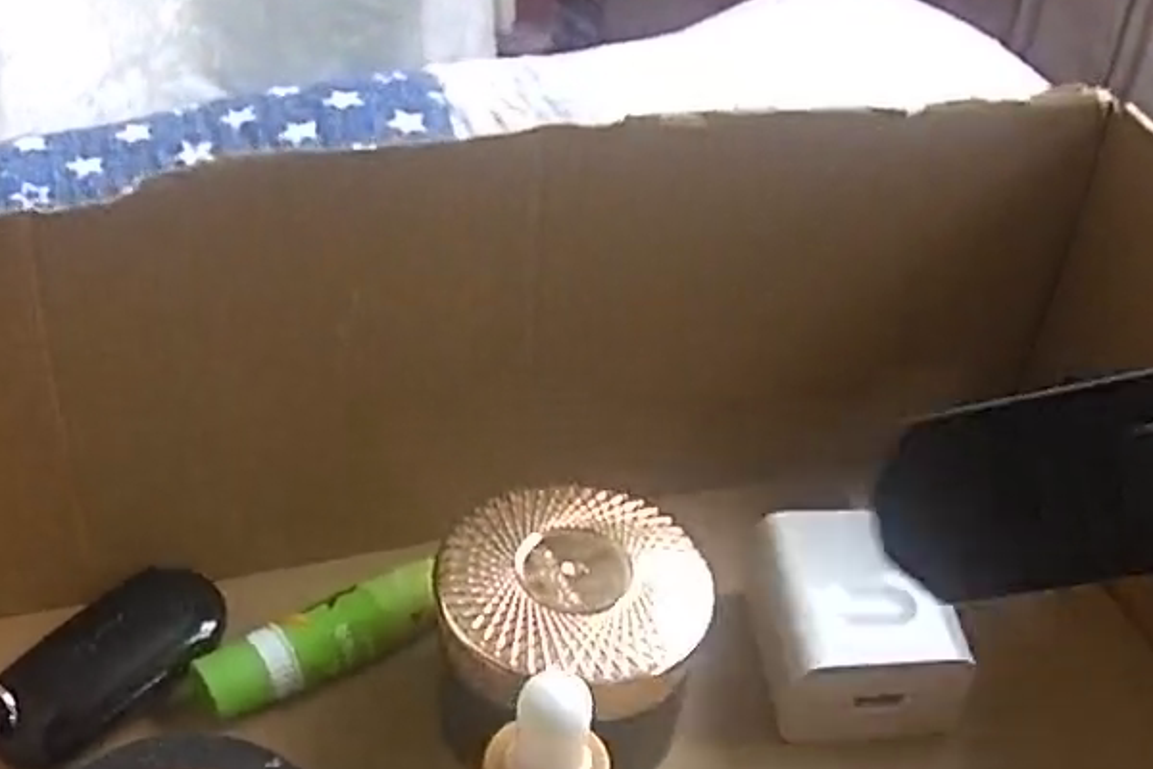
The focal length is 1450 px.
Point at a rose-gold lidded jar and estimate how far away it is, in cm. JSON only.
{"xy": [567, 631], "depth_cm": 28.3}
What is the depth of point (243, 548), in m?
0.36
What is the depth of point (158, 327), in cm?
30.9
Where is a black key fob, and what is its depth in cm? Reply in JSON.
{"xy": [97, 668], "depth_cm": 30.7}
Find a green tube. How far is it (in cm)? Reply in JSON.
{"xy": [314, 652], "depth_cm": 31.8}
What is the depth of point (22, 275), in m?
0.29
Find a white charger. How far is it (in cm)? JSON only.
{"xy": [859, 652], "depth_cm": 31.1}
